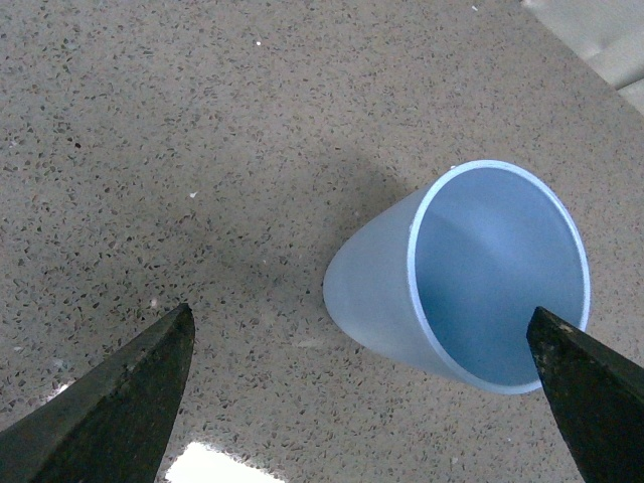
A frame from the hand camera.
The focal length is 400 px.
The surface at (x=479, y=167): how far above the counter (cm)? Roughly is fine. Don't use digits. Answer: eleven centimetres
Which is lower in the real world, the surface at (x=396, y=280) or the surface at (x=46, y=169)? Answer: the surface at (x=46, y=169)
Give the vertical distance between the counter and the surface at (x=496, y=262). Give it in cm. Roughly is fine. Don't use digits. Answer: seven centimetres
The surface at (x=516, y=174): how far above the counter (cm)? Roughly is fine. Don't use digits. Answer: eleven centimetres
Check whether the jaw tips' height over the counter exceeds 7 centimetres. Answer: yes
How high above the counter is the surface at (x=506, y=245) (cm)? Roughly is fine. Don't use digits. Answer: eight centimetres
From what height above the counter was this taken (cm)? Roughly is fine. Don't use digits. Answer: twenty centimetres
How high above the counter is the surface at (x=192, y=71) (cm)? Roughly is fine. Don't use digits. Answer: zero centimetres
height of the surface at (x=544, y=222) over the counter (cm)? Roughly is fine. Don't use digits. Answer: ten centimetres
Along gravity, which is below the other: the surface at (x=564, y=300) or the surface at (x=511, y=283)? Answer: the surface at (x=511, y=283)
